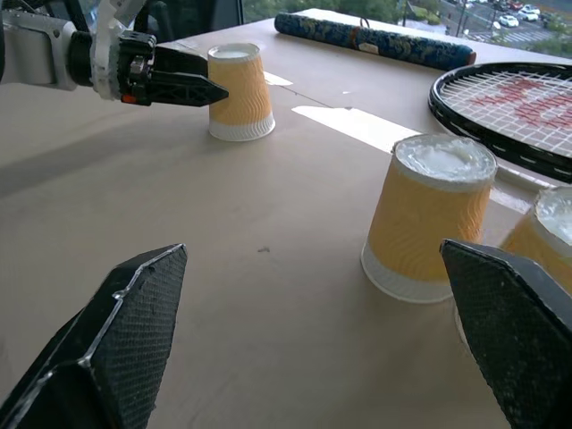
Along the viewing direction, how far away is the spot at (369, 373), in centimetres?

Around 18.2 centimeters.

Along the viewing direction, how far away is the spot at (238, 344), in centimetres?

Around 19.8 centimeters.

Along the viewing direction, how far away is the spot at (194, 97), in centimetres?

Around 31.9 centimeters.

Along the viewing direction, how far away is the spot at (392, 77), in centimetres?

Around 47.3 centimeters.

Along the viewing direction, how far away is the spot at (102, 121), in centimetres?

Around 41.6 centimeters.

Along the viewing direction, how far away is the spot at (368, 354), in centimetres?

Around 19.0 centimeters.

